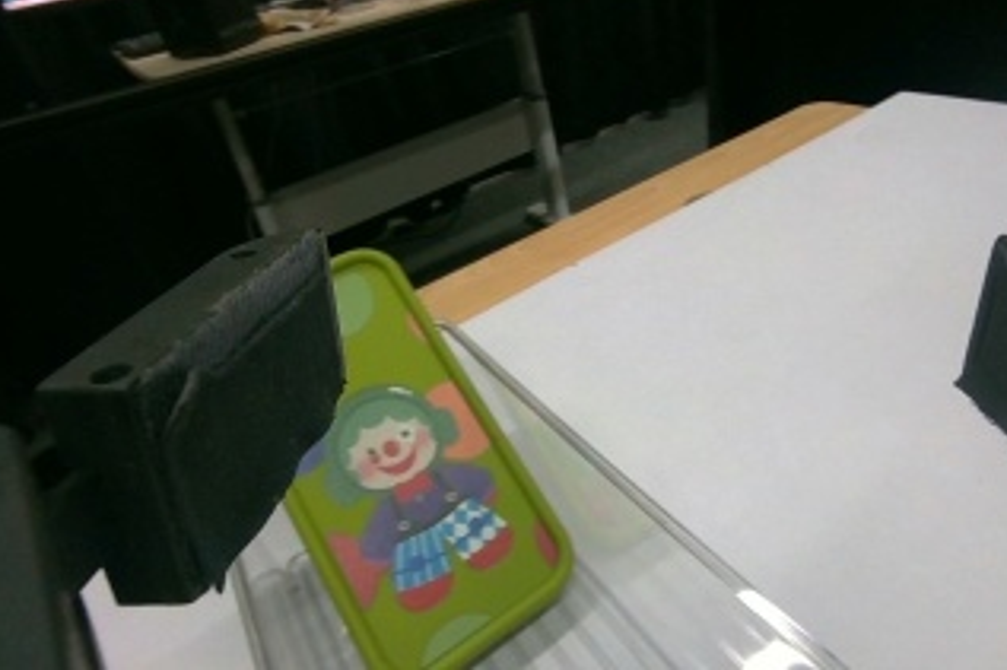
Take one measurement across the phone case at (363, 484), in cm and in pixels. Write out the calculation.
Actual span ≈ 7.3 cm
Edge pixels: (296, 527), (484, 408)
Span in the image = sqrt((484 - 296)^2 + (527 - 408)^2) = 222 px
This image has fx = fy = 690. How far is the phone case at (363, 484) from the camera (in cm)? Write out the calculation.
Depth = focal length * actual span / span in the image = 690 * 7.3 / 222 = 22.7 cm
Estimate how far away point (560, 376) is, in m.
0.358
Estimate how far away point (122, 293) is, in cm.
147.1
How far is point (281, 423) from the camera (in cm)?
7.9
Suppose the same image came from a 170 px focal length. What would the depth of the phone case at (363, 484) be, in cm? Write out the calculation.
Depth = focal length * actual span / span in the image = 170 * 7.3 / 222 = 5.6 cm
